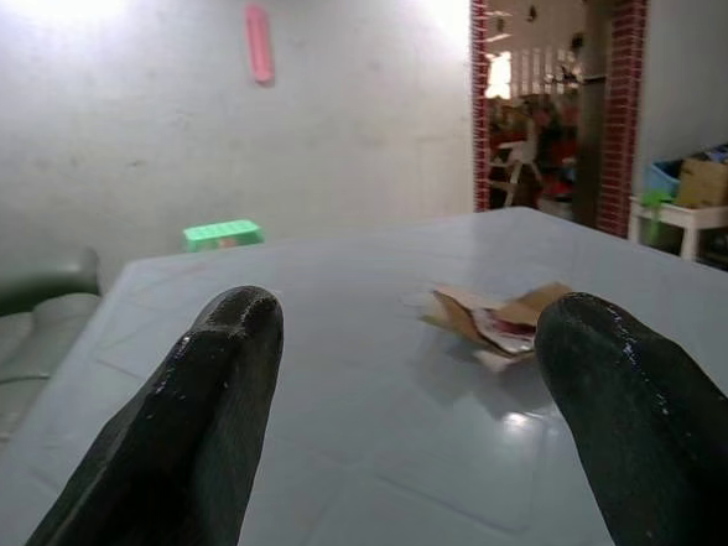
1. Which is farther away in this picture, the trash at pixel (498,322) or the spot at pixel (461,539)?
the trash at pixel (498,322)
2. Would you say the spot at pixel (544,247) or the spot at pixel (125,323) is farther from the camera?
the spot at pixel (544,247)
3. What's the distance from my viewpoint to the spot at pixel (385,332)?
19.6 inches
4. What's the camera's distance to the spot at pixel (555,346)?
3.8 inches
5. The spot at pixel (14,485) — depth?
12.8 inches
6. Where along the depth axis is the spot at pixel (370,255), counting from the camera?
32.8 inches
